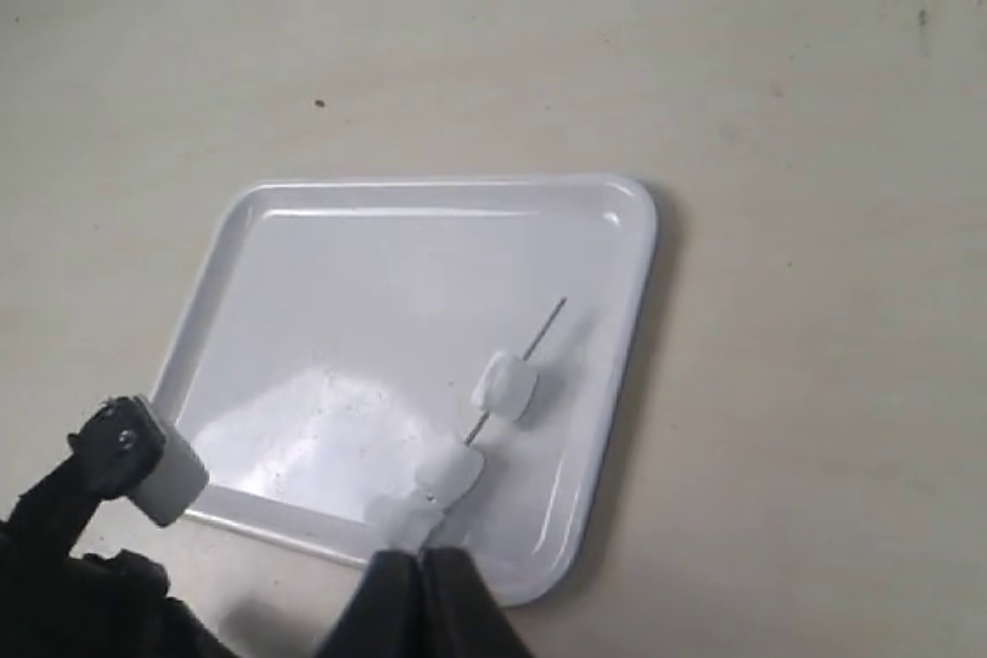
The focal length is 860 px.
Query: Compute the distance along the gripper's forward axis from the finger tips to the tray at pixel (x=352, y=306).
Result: ~31.9 cm.
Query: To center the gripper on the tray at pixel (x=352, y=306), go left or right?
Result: Left.
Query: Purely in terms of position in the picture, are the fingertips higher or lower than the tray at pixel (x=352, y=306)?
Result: Lower.
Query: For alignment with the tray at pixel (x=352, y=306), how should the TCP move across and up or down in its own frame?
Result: 3.3 cm left, then 4.4 cm down.
